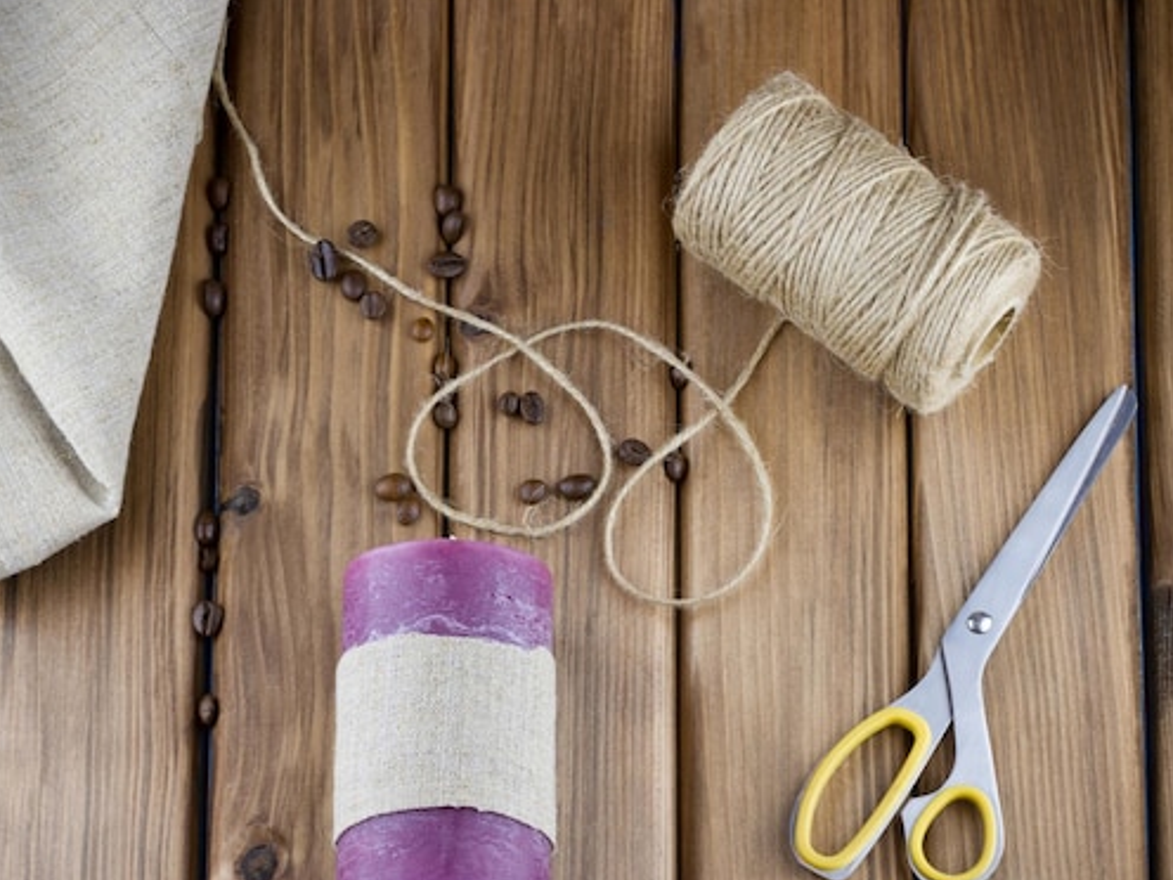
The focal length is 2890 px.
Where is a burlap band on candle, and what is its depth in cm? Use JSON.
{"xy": [445, 729], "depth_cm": 93.8}
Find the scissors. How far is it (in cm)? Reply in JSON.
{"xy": [958, 689], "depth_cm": 99.9}
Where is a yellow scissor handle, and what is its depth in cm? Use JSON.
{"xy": [885, 803], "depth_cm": 98.8}
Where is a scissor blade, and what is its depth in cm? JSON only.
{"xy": [1041, 526], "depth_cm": 100.8}
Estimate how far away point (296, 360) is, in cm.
103.7
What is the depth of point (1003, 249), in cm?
97.4
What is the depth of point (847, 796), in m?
1.00
